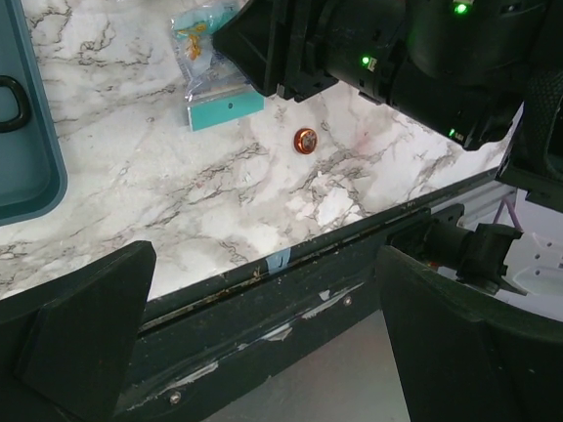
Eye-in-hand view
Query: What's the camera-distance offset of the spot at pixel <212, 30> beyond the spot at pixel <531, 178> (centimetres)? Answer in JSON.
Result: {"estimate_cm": 10.1}
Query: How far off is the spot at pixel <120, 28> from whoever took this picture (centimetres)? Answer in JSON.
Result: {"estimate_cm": 26.0}
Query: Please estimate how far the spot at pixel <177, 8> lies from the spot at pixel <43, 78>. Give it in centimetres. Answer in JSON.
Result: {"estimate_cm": 10.8}
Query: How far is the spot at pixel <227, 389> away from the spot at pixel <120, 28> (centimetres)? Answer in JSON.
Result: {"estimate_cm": 35.0}
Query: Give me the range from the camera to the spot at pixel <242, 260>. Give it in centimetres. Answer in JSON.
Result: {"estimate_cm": 37.8}
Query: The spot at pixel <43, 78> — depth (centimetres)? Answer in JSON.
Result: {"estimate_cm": 23.9}
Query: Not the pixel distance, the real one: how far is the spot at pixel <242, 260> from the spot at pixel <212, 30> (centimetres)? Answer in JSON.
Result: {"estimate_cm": 20.7}
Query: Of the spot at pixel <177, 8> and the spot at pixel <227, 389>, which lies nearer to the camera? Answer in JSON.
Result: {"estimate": "spot at pixel <177, 8>"}
